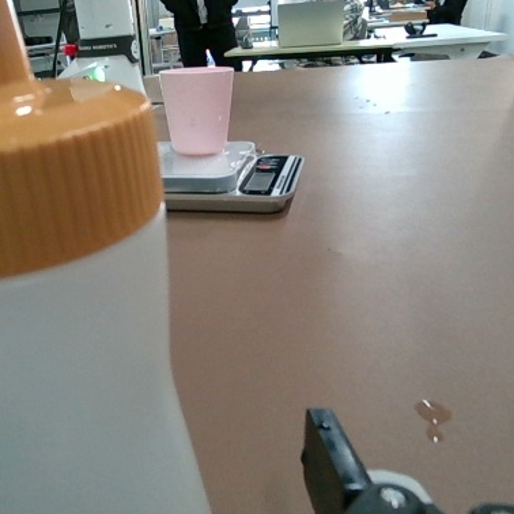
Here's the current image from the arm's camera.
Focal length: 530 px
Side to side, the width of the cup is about 6.6 centimeters.
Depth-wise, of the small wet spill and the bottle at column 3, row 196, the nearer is the bottle.
